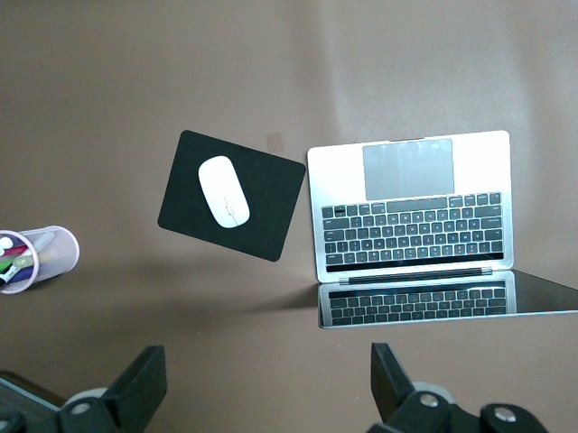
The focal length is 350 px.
**Question:** Ranking pixel (x=146, y=414) and pixel (x=546, y=261) by distance from the camera, which comes out farther?
**Answer:** Pixel (x=546, y=261)

**Question:** Ranking pixel (x=545, y=311) and pixel (x=128, y=192) by distance from the camera, which comes out farther?
**Answer:** Pixel (x=128, y=192)

**Question:** What's the camera depth reading for pixel (x=316, y=34)? No need to be exact.
**Answer:** Approx. 53 cm

**Question:** Does pixel (x=514, y=73) lie beyond 30 cm of the camera? True or false?
**Answer:** True

**Question:** Is the gap between the camera and pixel (x=147, y=276) smaller than 30 cm? True or false?
**Answer:** False

